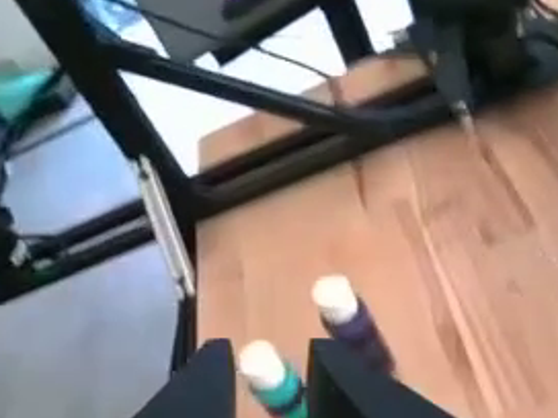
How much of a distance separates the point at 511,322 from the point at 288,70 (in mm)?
527

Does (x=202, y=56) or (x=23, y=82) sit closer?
(x=202, y=56)

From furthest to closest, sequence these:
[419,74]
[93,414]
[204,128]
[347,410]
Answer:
[93,414]
[204,128]
[419,74]
[347,410]

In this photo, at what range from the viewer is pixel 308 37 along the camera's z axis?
1.016 metres

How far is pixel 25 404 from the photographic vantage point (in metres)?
1.951

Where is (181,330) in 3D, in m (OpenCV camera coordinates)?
(-0.097, 0.121, 0.646)

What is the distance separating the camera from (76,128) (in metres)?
3.317

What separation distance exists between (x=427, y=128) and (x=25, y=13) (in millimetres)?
412

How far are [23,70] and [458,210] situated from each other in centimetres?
344.7

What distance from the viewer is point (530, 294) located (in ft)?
1.706

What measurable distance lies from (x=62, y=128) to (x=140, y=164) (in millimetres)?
2874

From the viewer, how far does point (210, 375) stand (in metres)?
0.086

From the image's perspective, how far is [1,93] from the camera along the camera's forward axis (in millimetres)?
3422

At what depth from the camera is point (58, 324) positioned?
7.174ft

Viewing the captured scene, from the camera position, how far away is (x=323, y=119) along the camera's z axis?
70.0cm

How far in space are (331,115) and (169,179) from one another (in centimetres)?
18.5

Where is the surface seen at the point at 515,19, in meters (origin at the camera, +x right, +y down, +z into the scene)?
(0.225, -0.181, 0.672)

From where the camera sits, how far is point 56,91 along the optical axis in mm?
3498

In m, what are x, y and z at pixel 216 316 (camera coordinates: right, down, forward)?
(-0.062, 0.105, 0.640)

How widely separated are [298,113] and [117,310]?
62.12 inches

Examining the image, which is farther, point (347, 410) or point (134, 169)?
point (134, 169)

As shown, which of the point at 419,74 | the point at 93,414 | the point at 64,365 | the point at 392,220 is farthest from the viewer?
the point at 64,365

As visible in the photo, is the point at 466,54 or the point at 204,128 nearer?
the point at 466,54
